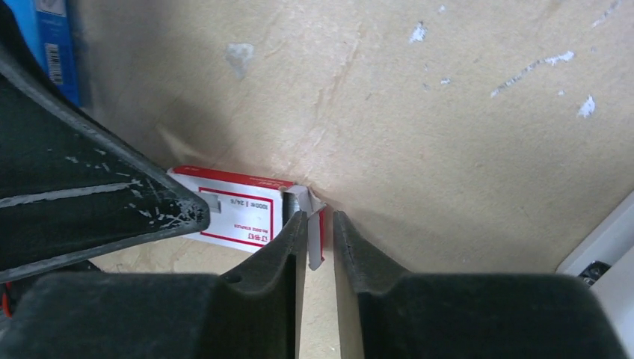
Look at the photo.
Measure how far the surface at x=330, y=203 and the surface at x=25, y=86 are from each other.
12.2 centimetres
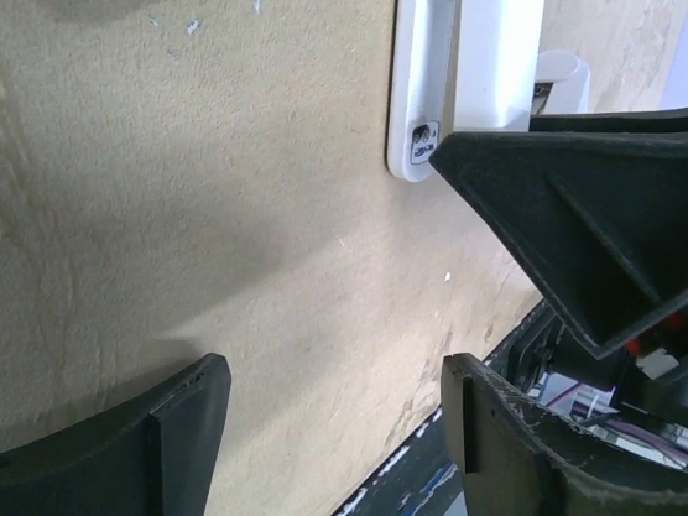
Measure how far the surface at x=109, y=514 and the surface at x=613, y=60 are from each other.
45.0 centimetres
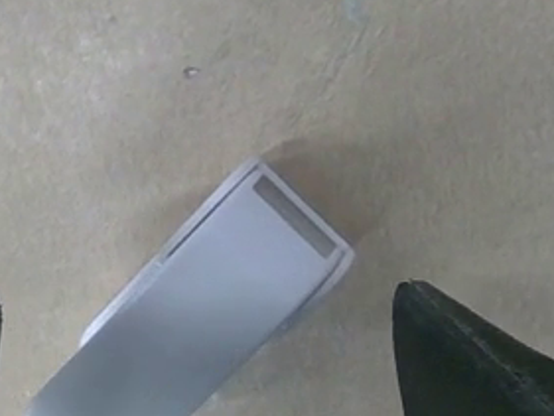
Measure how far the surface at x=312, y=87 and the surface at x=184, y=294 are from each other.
4.9 centimetres
